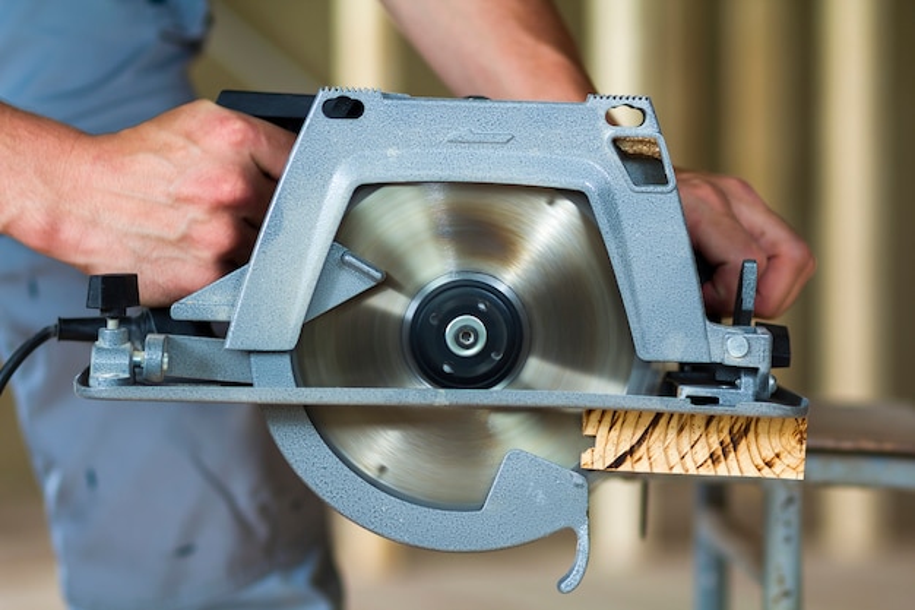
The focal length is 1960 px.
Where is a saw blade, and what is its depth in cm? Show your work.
Location: (465, 332)
Edge pixels: (360, 473), (573, 195)
Span in pixels = sqrt((573 - 360)**2 + (473 - 195)**2) = 350 px
Physical span ~ 17.3 cm
Distance = focal length * physical span / span in pixels = 1960 * 17.3 / 350 = 96.9 cm
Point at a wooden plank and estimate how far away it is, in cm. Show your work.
Location: (696, 443)
Edge pixels: (585, 435), (804, 449)
Span in pixels = sqrt((804 - 585)**2 + (449 - 435)**2) = 219 px
Physical span ~ 10.6 cm
Distance = focal length * physical span / span in pixels = 1960 * 10.6 / 219 = 94.9 cm
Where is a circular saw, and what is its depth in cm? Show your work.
Location: (456, 318)
Edge pixels: (94, 300), (784, 335)
Span in pixels = sqrt((784 - 94)**2 + (335 - 300)**2) = 691 px
Physical span ~ 33.6 cm
Distance = focal length * physical span / span in pixels = 1960 * 33.6 / 691 = 95.3 cm
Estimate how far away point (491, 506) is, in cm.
95.4
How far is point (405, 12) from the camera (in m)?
1.425
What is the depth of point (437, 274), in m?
0.971
